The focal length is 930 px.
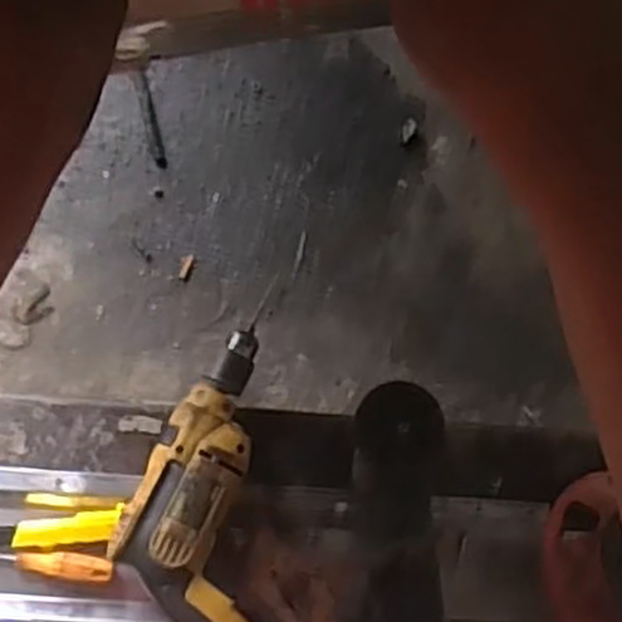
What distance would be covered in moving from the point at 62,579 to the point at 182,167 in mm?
723

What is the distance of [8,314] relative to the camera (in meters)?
1.329

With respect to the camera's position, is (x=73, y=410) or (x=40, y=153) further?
(x=73, y=410)

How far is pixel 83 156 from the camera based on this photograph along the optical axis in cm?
135.9

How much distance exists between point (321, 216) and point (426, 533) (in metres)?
0.678

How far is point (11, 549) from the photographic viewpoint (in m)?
0.811

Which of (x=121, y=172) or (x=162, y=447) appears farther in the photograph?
(x=121, y=172)

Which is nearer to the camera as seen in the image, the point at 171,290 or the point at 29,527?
the point at 29,527

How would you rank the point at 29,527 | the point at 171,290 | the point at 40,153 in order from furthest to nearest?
the point at 171,290
the point at 29,527
the point at 40,153

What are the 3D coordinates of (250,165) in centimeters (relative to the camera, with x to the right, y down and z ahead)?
(-9.0, -21.7, 139.2)

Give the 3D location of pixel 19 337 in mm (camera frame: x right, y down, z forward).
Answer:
(-422, 38, 1332)

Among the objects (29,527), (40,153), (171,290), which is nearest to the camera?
(40,153)

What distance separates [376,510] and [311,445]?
8.5 cm

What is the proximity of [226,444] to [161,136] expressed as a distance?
0.692 m

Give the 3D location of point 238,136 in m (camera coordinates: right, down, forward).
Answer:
(-0.109, -0.259, 1.391)

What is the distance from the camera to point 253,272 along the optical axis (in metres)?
1.382

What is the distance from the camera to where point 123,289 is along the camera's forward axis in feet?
4.421

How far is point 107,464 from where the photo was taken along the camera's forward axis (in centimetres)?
85.4

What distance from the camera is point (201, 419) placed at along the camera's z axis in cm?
81.7

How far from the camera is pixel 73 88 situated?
28.6cm

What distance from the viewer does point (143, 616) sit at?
0.833m

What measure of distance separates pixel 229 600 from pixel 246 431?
0.152 metres
